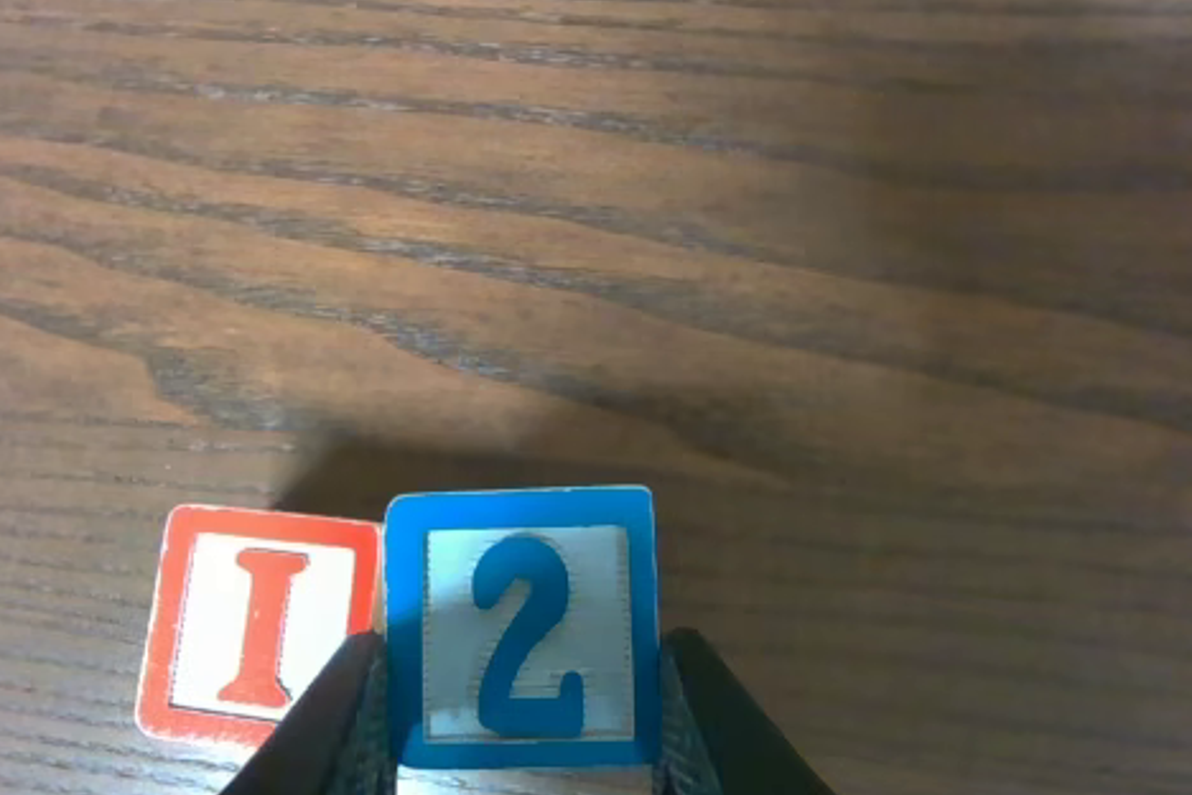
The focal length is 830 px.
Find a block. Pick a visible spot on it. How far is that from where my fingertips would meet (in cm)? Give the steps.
Where the fingertips would meet: at (510, 700), depth ≈ 9.5 cm
Block: at (268, 574), depth ≈ 10.6 cm
Ahead = object depth - fingertip depth = 10.6 - 9.5 = 1.1 cm
Right of the fingertips ≈ -3.1 cm
Down from the fingertips ≈ -1.2 cm
Straight-line distance = √(ahead² + right² + down²) = √(1.1² + (-3.1)² + (-1.2)²) = 3.5 cm
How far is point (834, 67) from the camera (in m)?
0.142
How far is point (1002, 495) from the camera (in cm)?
12.5
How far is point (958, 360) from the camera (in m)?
0.130
